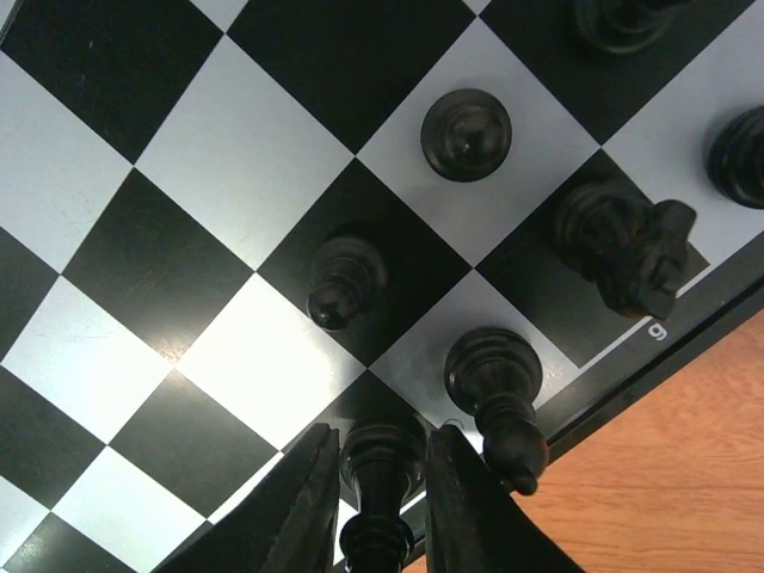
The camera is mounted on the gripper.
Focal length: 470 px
how much up/down does the arm need to go, in the gripper frame, to face the black pawn @ (468,125) straight on
A) up: 6.4 cm
B) down: 6.4 cm
-> A
left or right of the gripper, the black pawn @ (468,125)?
A) left
B) right
-> B
How far back from the lens is the black pawn @ (468,125)?
A) 6.5 cm
B) 3.7 cm
C) 2.2 cm
-> A
